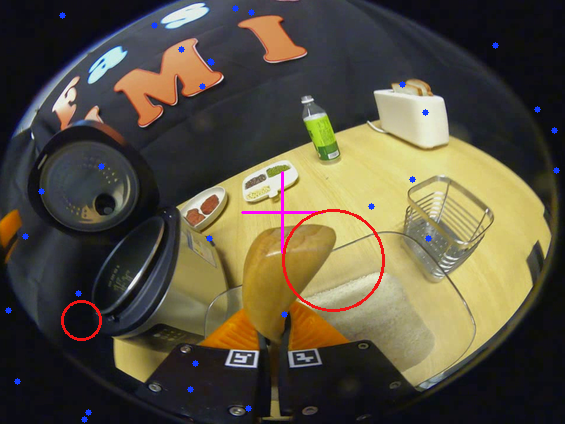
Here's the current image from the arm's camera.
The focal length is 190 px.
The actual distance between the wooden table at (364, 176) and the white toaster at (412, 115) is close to 23.0 centimeters.
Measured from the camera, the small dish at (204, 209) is 53.5 centimeters away.
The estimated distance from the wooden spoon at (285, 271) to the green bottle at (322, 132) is 42.6 centimeters.
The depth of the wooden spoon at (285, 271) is 7.5 centimeters.
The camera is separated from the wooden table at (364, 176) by 38.9 centimeters.
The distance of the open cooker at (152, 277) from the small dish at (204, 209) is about 40.8 centimeters.
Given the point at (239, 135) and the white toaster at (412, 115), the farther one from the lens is the point at (239, 135).
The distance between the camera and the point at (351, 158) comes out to 46.9 centimeters.
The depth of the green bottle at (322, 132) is 41.0 centimeters.
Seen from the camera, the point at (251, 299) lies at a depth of 8.2 centimeters.
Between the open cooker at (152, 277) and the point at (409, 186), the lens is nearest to the open cooker at (152, 277).
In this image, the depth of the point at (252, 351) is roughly 6.4 centimeters.
